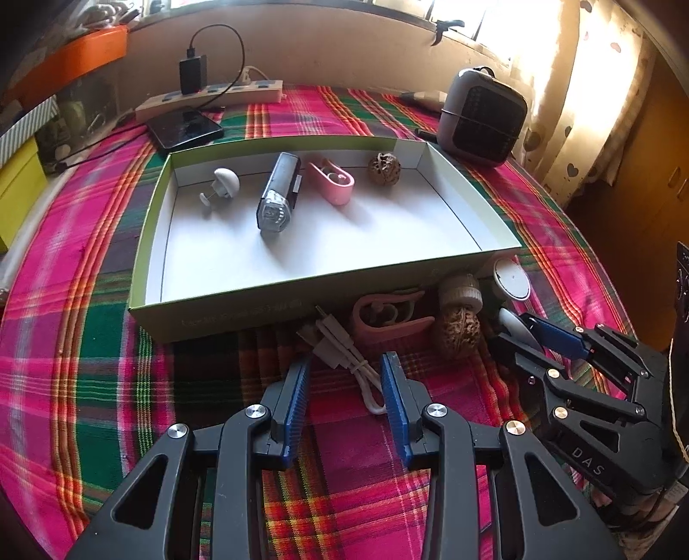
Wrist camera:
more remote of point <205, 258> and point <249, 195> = Point <249, 195>.
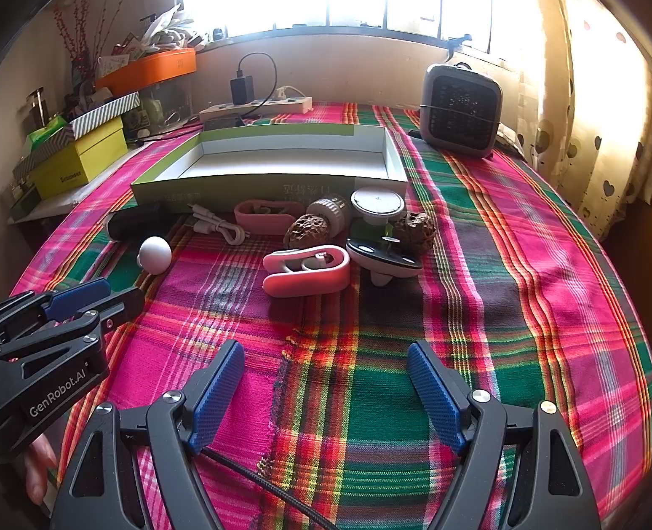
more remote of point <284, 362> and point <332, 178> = Point <332, 178>.
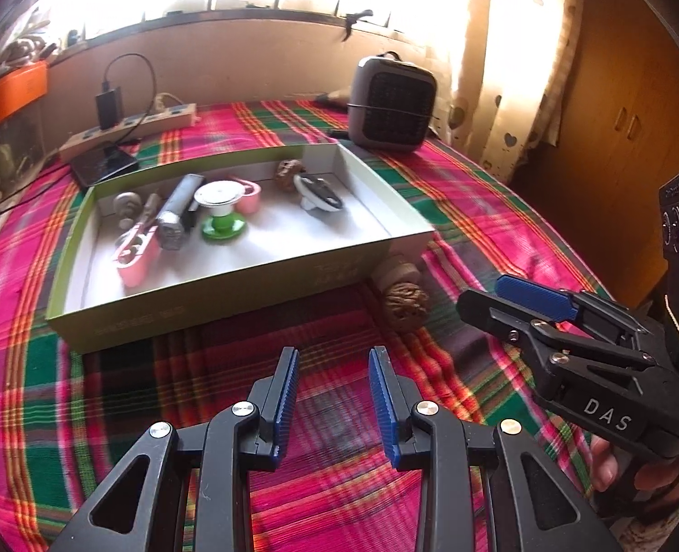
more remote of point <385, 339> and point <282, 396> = Point <385, 339>.
